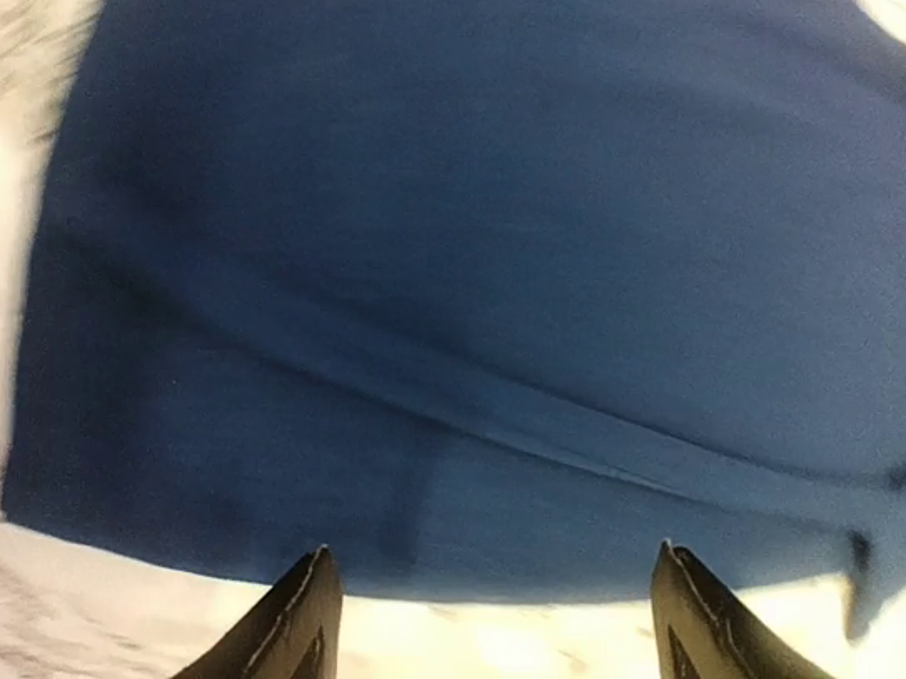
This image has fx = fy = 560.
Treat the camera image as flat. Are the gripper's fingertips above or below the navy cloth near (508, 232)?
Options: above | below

below

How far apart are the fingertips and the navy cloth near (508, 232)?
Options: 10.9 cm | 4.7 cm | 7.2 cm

10.9 cm

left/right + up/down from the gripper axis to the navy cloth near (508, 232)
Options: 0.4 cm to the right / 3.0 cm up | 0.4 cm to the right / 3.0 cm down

0.4 cm to the right / 3.0 cm up

